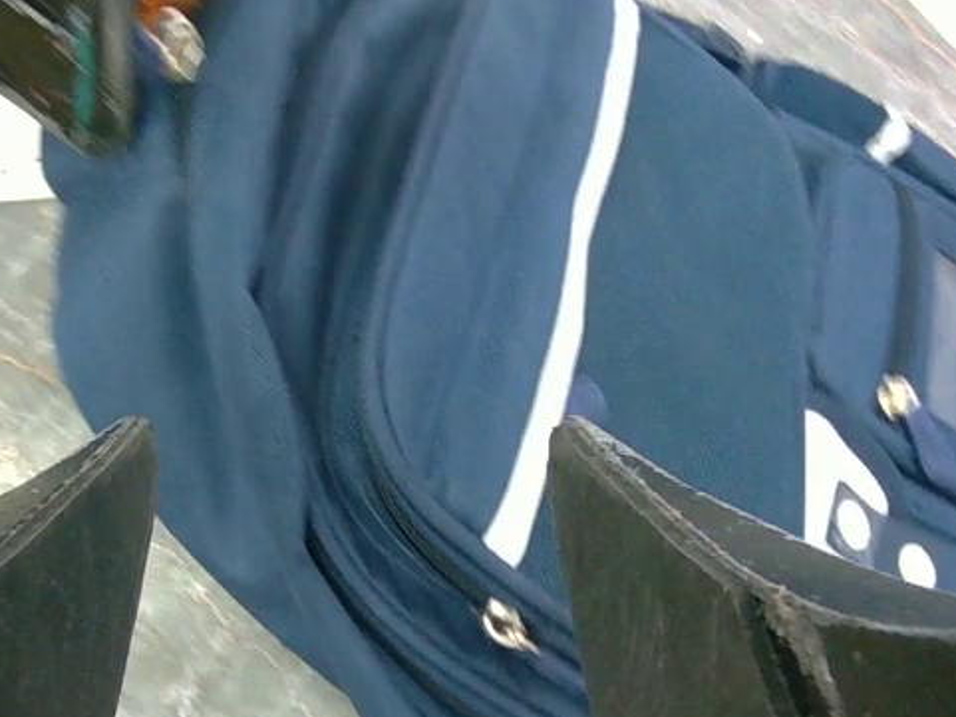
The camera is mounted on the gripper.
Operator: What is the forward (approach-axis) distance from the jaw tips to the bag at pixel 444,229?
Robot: Estimated 4.0 inches.
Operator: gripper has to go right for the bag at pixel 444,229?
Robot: yes
